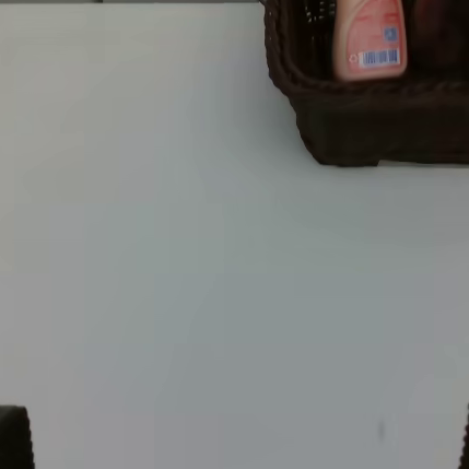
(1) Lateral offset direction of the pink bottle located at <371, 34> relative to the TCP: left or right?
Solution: right
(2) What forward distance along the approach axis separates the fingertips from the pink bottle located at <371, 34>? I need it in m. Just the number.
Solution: 0.406
